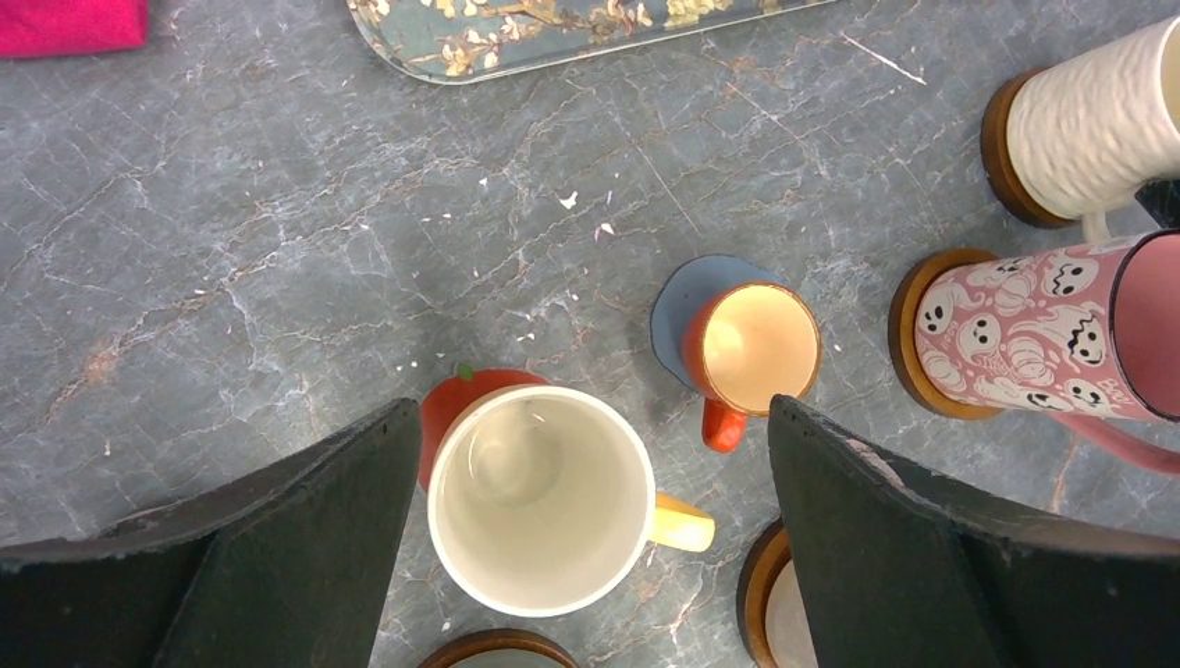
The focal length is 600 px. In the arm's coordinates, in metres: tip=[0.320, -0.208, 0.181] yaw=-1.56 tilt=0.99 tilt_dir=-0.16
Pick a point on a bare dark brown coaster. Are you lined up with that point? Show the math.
Bare dark brown coaster: at (505, 639)
Spot straight below the gripper: (548, 403)
Gap right in the image: about -0.005 m
Gap up in the image: about -0.119 m
Image right, in the arm's axes = (cos(yaw), sin(yaw)) = (cos(-1.56), sin(-1.56)) = (0.011, -1.000)
Image up, in the arm's axes = (-sin(yaw), cos(yaw)) = (1.000, 0.011)
Move = gap right * image right + gap up * image up = -0.005 * (0.011, -1.000) + (-0.119) * (1.000, 0.011) = (-0.119, 0.004) m
New position = tip + move = (0.320, -0.208) + (-0.119, 0.004) = (0.201, -0.204) m
Distance to move = sqrt((-0.119)^2 + 0.004^2) = 0.119 m
Lined up (within 0.02 m)? 0.119 >= 0.02, so no
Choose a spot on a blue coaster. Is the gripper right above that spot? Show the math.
Blue coaster: at (710, 274)
Spot straight below the gripper: (548, 403)
Gap right in the image: about 0.110 m
Gap up in the image: about 0.069 m
Image right, in the arm's axes = (cos(yaw), sin(yaw)) = (cos(-1.56), sin(-1.56)) = (0.011, -1.000)
Image up, in the arm's axes = (-sin(yaw), cos(yaw)) = (1.000, 0.011)
Move = gap right * image right + gap up * image up = 0.110 * (0.011, -1.000) + 0.069 * (1.000, 0.011) = (0.070, -0.109) m
New position = tip + move = (0.320, -0.208) + (0.070, -0.109) = (0.390, -0.317) m
Distance to move = sqrt(0.070^2 + (-0.109)^2) = 0.130 m
Lined up (within 0.02 m)? 0.130 >= 0.02, so no
